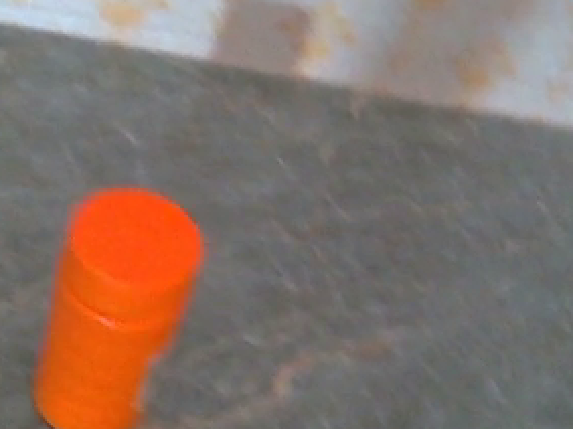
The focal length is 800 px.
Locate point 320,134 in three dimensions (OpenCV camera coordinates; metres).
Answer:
(0.024, -0.057, 0.571)

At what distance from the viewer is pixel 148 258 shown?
287 millimetres

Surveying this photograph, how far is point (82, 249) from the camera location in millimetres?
280

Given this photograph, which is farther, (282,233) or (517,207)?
(517,207)

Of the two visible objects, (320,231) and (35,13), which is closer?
(320,231)

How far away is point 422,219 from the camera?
53.8cm

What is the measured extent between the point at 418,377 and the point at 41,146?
255 mm

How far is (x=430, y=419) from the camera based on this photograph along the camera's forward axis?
0.418 meters

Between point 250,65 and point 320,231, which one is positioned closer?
point 320,231

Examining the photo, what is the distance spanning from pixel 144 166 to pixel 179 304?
0.202 m

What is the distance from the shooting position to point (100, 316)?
0.287m

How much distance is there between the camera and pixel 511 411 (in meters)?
0.440

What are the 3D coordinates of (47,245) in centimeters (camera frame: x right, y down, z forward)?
(-12.7, 1.7, 41.7)

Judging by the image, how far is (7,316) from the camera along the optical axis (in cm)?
37.8

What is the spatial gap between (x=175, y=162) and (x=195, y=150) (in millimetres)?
21

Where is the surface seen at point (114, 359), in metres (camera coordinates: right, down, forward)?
(-0.066, 0.056, 0.302)

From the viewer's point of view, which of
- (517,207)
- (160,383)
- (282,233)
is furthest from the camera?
(517,207)

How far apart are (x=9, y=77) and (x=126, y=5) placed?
4.02 inches

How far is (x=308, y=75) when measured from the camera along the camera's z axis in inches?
24.46

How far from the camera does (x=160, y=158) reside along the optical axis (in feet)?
1.625

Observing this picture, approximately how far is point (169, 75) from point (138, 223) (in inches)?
11.22

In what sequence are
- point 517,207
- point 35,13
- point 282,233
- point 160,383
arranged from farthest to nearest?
point 517,207, point 35,13, point 282,233, point 160,383

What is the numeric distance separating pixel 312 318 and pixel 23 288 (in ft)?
0.512
